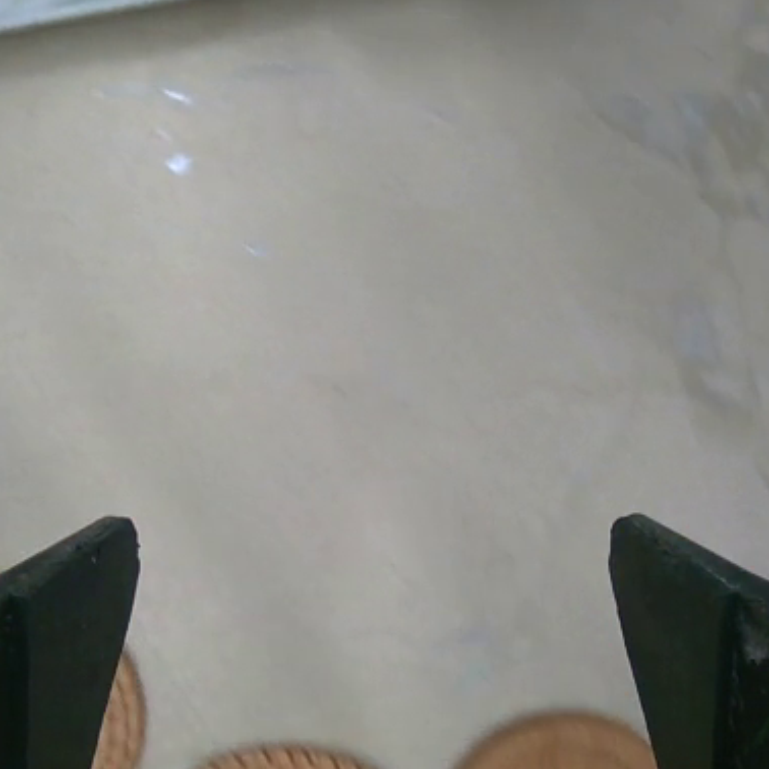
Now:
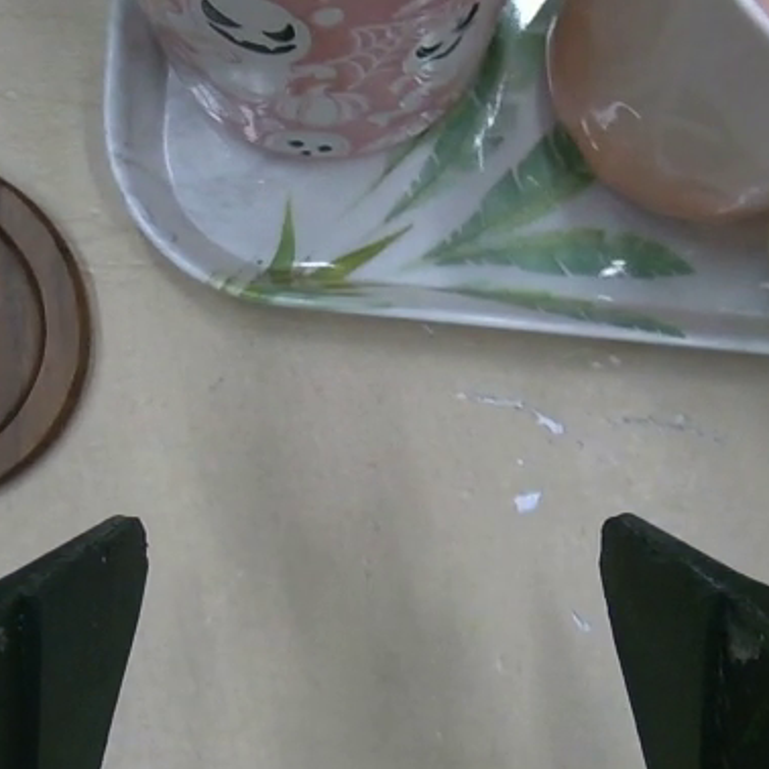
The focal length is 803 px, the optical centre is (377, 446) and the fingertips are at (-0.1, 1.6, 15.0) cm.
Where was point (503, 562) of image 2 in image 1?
[177, 219]
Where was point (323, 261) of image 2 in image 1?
out of view
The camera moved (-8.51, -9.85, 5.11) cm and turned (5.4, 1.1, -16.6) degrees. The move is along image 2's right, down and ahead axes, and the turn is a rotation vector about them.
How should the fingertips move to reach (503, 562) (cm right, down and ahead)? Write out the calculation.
Match in image 1: (177, 219)
Lens distortion: small
Corrected for the turn = (177, 219) rotated by (-5.4, -1.1, 16.6) degrees = (227, 249)
Parallax in y = 249 − 562 = -313 px
Pixels from centre = 249 − 446 = -197 px
Depth = (focal length × move down − pixels from centre × move ahead) / parallax = (803 × (-9.85) − (-197) × 5.11) / (-313) = (-7909.55 − (-1006.67)) / (-313) = -6902.88 / (-313) = 22.1 cm
Right of the camera = (x − centre x) × depth / focal length = (503 − 377) × 22.1 / 803 = 3.5 cm
Down from the camera = (y − centre y) × depth / focal length = (562 − 446) × 22.1 / 803 = 3.2 cm
Offset = (right, down, depth) − fingertips = (3.5, 3.2, 22.1) − (-0.1, 1.6, 15.0) = (3.6, 1.6, 7.1) cm
Between the fingers? no
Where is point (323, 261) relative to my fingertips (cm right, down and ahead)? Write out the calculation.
Match in image 1: out of view, so can't triangulate
Depth by eye ≈ 21.2 cm
Right of the camera = (x − centre x) × depth / focal length = (323 − 377) × 21.2 / 803 = -1.4 cm
Down from the camera = (y − centre y) × depth / focal length = (261 − 446) × 21.2 / 803 = -4.9 cm
Offset = (right, down, depth) − fingertips = (-1.4, -4.9, 21.2) − (-0.1, 1.6, 15.0) = (-1.3, -6.5, 6.2) cm
Between the fingers? no
